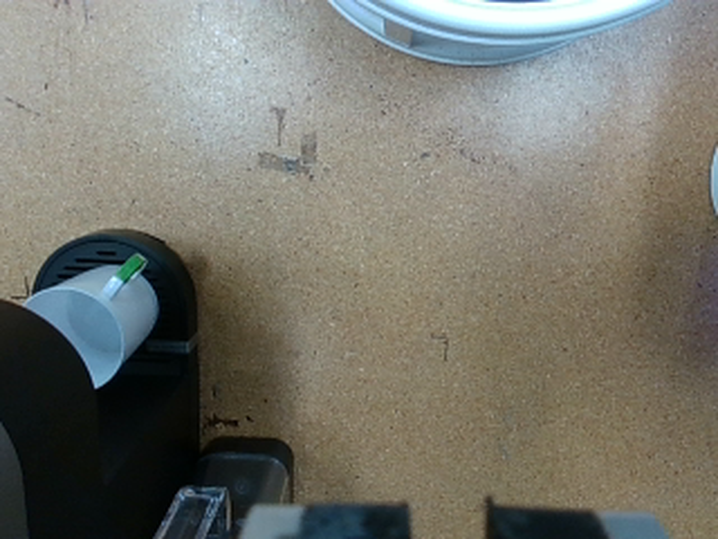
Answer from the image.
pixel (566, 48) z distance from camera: 50.6cm
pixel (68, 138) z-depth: 52.8cm
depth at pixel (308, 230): 53.9cm
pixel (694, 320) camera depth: 55.0cm
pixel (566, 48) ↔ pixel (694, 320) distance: 23.6cm
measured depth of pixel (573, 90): 51.2cm
